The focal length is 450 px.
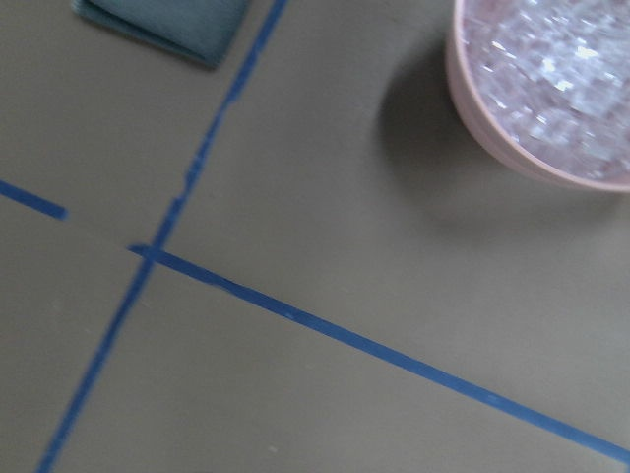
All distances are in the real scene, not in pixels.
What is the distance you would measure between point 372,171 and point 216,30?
15.7 cm

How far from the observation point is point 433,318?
34.2 cm

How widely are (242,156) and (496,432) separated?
281mm

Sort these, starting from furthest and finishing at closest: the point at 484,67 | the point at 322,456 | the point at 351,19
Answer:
the point at 351,19
the point at 322,456
the point at 484,67

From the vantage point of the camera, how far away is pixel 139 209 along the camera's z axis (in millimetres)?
340

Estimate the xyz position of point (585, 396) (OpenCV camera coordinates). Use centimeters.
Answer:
(20.3, 12.2, 34.2)

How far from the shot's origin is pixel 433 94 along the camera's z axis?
0.35 meters

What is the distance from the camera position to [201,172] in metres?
0.34

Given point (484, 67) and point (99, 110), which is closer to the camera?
point (484, 67)

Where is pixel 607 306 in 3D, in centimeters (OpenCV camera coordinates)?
(22.4, 5.5, 34.8)

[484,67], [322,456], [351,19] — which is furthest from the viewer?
[351,19]

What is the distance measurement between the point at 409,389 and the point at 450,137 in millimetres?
194

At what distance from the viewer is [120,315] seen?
0.33 metres

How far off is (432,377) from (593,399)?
0.12m

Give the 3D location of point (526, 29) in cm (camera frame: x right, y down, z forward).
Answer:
(13.8, -13.6, 29.9)

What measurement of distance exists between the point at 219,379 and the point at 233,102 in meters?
0.21

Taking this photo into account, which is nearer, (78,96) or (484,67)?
(484,67)

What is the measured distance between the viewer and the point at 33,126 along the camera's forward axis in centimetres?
34.2

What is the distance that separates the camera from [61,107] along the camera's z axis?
34.4cm

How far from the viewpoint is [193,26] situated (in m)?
0.34

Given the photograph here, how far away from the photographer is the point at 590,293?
1.143ft

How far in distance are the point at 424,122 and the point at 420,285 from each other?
0.13 meters
